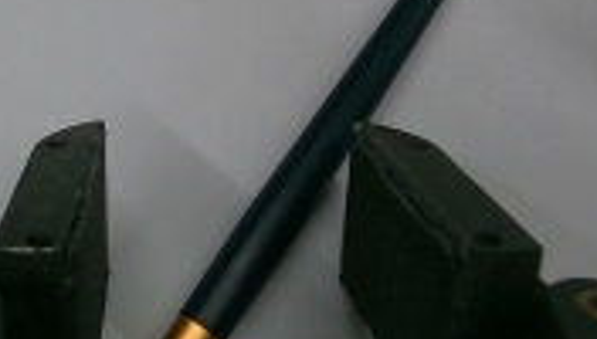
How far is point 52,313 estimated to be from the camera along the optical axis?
0.07 m

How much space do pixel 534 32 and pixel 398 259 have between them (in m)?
0.07

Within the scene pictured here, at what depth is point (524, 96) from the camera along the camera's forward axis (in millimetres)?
128

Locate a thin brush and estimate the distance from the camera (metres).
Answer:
(347, 103), 0.119 metres

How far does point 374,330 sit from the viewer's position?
100mm

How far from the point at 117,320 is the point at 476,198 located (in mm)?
53

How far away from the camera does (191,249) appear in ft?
0.36

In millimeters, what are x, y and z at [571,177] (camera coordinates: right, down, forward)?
(41, 1, 123)

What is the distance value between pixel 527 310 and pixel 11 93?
82 millimetres

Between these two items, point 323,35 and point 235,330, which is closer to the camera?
point 235,330

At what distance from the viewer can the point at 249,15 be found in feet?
0.41

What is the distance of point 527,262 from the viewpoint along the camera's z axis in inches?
2.84

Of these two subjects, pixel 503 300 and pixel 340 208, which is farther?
pixel 340 208

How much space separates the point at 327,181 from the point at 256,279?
0.02 m

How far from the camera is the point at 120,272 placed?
0.346ft

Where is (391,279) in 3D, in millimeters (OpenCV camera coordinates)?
(10, 12, 84)

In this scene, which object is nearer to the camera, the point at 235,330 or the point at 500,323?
the point at 500,323

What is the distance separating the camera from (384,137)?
92mm
